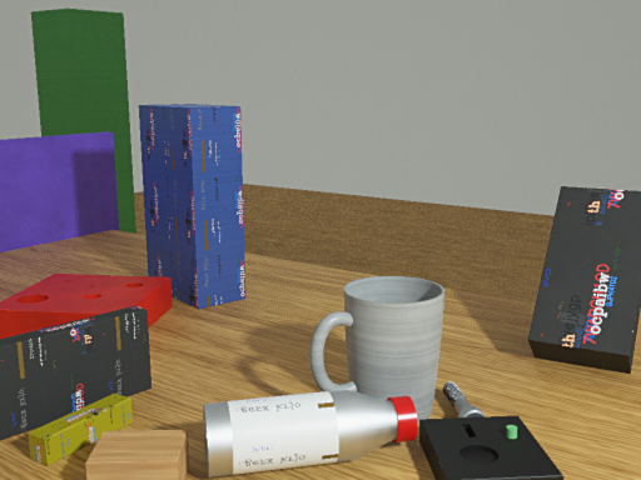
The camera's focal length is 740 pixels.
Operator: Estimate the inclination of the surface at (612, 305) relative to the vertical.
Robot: 41°
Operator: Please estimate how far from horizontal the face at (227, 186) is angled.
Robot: 90°
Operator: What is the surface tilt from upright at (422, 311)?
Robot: 1°
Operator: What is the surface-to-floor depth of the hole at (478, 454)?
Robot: 3 mm
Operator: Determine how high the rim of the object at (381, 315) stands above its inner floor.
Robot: 93 mm
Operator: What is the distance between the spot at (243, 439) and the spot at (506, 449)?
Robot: 166 mm
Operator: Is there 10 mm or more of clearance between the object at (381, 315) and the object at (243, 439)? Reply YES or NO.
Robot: YES
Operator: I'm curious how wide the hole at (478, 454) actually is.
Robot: 24 mm
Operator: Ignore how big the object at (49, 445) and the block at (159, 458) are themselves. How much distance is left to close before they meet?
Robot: 30 mm
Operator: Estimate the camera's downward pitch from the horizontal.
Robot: 12°
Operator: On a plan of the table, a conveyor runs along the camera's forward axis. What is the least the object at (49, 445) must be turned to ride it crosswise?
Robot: 57°
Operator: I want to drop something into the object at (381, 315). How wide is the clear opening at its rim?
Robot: 71 mm
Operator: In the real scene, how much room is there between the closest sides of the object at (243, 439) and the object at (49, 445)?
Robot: 77 mm
